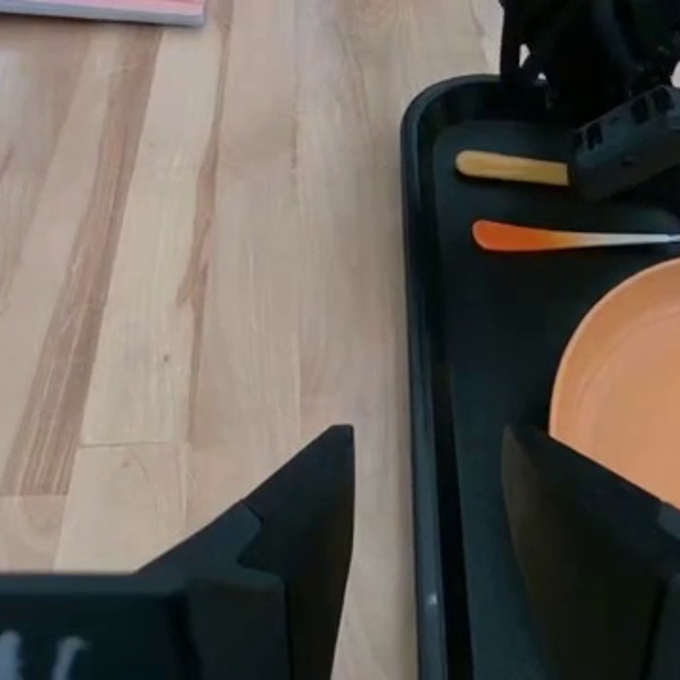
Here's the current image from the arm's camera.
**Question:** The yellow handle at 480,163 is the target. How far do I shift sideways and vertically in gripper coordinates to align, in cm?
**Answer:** Move 5.4 cm to the right and 2.8 cm up.

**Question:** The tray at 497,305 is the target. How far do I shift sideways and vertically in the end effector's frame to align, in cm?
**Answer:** The sideways and vertical offset from the gripper's axis to the tray at 497,305 is 5.3 cm to the right and 3.5 cm down.

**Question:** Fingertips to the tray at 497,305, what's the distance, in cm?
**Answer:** It's 21.3 cm.

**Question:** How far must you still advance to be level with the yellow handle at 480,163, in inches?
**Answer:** About 11.1 in.

